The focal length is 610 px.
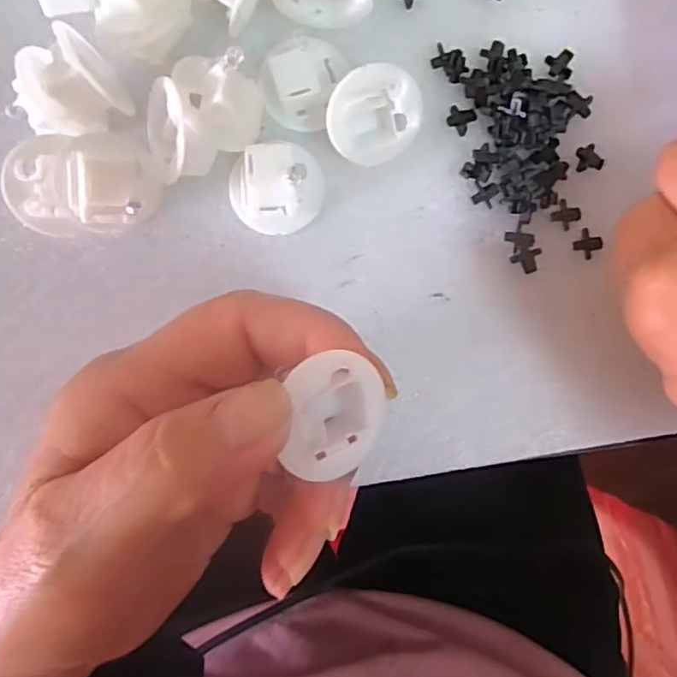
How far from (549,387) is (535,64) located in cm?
11.7

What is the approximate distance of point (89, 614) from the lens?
151 mm

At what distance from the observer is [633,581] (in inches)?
23.79

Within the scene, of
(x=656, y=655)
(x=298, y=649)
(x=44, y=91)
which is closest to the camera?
(x=44, y=91)

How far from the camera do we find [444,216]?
0.22 meters

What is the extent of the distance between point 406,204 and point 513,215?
39 mm

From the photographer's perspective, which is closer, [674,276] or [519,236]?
[674,276]

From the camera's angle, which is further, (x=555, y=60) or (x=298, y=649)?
(x=298, y=649)

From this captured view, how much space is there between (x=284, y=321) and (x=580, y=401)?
0.388 feet

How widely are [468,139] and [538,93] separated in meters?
0.03

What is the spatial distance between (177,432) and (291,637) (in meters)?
0.23

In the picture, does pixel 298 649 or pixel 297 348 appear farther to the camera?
pixel 298 649

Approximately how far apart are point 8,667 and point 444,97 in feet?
0.71

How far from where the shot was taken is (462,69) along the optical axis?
0.711 ft

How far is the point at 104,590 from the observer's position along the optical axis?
0.14 m

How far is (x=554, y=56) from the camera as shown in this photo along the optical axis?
219 mm

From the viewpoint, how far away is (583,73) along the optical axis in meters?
0.22

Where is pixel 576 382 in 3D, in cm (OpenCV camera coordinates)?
(8.6, 1.6, 21.5)

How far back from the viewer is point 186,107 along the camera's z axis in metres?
0.20

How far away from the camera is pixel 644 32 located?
0.22 m

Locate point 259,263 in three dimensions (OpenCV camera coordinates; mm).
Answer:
(-27, -26, 216)

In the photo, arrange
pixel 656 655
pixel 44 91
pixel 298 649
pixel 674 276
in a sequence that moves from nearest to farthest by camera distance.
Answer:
pixel 674 276 → pixel 44 91 → pixel 298 649 → pixel 656 655

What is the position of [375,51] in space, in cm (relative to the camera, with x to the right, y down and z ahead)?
(1.3, -10.2, 21.7)
